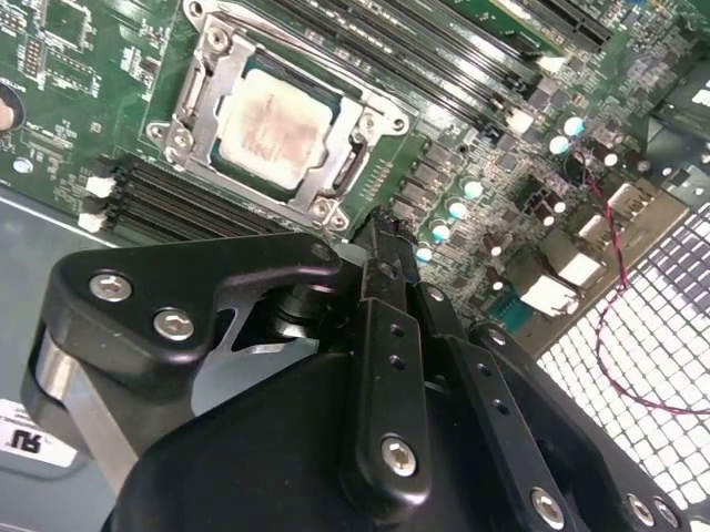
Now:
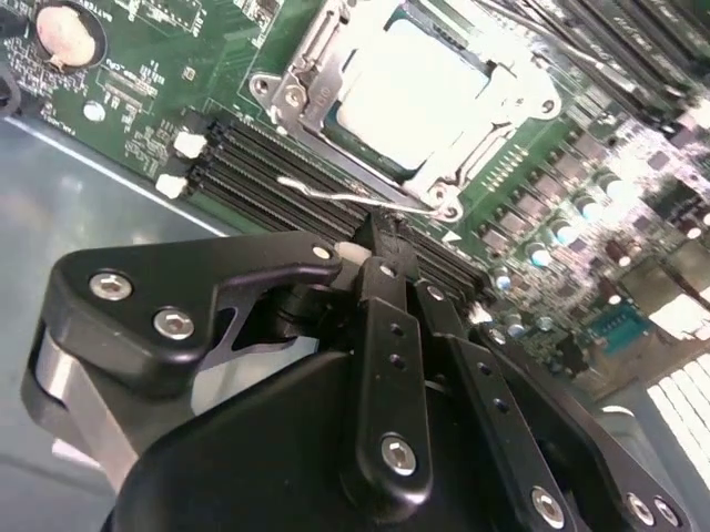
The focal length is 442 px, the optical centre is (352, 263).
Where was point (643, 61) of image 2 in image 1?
[467, 81]
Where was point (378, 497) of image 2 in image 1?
on the gripper
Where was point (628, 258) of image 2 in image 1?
[499, 248]
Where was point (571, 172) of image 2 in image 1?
[432, 178]
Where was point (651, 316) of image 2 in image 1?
[523, 297]
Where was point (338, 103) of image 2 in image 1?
[219, 140]
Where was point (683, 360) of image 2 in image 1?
[558, 334]
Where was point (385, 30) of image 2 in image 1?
[243, 78]
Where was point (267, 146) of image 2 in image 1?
[170, 181]
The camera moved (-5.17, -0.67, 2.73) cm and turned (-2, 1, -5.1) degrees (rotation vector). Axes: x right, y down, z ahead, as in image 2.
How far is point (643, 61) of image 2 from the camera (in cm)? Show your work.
Match in image 1: (467, 81)
Lens distortion: small
With the camera's turn undone = (467, 81) rotated by (2, -1, 5.1) degrees = (477, 74)
Disparity in x = 477 - 643 = -166 px
Pixels from centre = 477 - 352 = 125 px
Depth = (focal length × move right - pixels from centre × move ahead) / disparity = (442 × (-5.17) - 125 × 2.73) / (-166) = (-2285.14 - 341.25) / (-166) = -2626.39 / (-166) = 15.8 cm
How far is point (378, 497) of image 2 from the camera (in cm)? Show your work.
Match in image 1: it moves with the camera, so can't triangulate
Depth ≈ 5.8 cm
